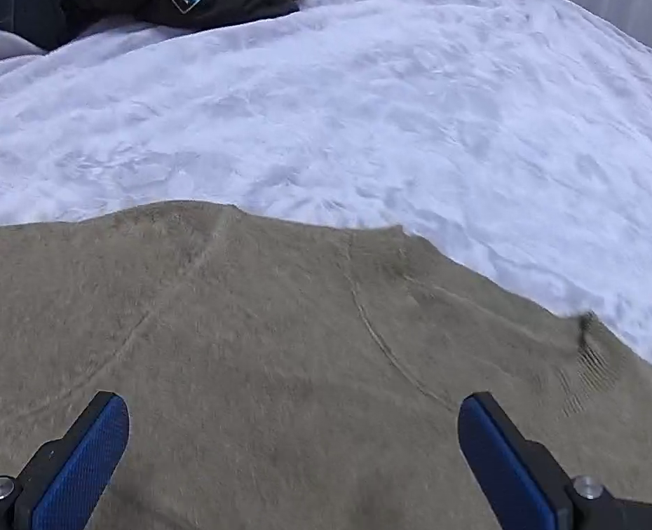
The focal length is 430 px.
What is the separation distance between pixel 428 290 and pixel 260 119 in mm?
188

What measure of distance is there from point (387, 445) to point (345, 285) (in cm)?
8.5

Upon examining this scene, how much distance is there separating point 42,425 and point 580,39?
0.959 m

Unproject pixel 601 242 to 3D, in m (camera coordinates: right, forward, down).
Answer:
(0.214, 0.284, -0.019)

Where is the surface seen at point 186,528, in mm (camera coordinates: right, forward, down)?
(-52, 136, 101)

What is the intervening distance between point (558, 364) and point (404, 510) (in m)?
0.120

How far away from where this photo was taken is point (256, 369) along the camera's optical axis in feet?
0.606

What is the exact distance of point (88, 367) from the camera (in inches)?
6.76

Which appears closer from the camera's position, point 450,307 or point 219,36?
point 450,307

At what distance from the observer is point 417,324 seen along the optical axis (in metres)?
0.214

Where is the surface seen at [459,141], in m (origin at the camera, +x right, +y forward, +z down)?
(0.109, 0.328, -0.100)

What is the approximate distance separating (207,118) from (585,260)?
30.5cm

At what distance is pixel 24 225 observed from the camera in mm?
221

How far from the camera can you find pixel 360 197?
10.81 inches

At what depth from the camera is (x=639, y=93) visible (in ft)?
1.676

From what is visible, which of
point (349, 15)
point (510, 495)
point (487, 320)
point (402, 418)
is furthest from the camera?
point (349, 15)

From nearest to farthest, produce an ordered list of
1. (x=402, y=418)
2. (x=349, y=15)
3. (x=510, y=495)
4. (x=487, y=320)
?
(x=510, y=495), (x=402, y=418), (x=487, y=320), (x=349, y=15)

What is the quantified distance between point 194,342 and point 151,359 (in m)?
0.021

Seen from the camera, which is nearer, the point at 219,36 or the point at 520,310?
the point at 520,310

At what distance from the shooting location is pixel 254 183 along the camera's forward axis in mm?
271

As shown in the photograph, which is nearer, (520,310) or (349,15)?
(520,310)

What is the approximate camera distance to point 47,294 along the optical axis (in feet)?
0.636

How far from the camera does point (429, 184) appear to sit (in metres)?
0.291
